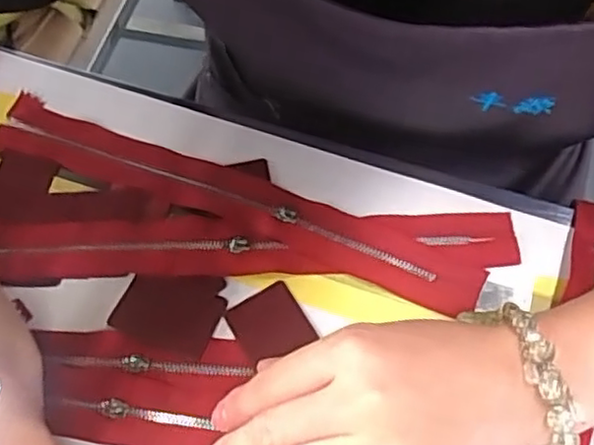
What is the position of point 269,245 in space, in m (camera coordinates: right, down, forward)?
(-0.014, 0.012, 0.342)

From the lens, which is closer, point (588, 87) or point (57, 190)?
point (588, 87)

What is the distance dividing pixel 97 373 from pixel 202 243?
0.268ft

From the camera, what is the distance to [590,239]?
1.084ft

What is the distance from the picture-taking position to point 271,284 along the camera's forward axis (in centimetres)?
33.9

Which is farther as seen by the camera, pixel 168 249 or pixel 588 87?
pixel 168 249

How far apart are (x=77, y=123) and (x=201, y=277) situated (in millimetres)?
132

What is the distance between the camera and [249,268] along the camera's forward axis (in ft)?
1.12

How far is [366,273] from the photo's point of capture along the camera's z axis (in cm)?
33.8

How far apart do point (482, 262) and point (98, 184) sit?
21.5 cm

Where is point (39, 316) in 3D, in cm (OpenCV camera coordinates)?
(-13.0, 4.7, 33.7)

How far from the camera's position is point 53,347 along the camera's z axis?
31.8 cm

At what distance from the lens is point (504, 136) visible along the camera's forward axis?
35.9 cm

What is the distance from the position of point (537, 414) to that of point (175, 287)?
0.596ft

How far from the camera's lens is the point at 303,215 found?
13.88 inches

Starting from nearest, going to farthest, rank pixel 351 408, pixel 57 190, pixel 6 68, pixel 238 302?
pixel 351 408 < pixel 238 302 < pixel 57 190 < pixel 6 68

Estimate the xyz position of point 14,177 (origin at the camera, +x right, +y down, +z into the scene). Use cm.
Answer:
(-16.2, -2.6, 38.2)

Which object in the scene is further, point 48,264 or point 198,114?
point 198,114

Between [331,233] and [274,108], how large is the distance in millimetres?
152

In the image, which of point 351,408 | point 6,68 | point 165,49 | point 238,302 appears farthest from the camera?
point 165,49

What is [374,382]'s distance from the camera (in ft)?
0.79

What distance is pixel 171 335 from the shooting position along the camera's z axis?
329 millimetres

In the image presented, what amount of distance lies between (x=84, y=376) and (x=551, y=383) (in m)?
0.21
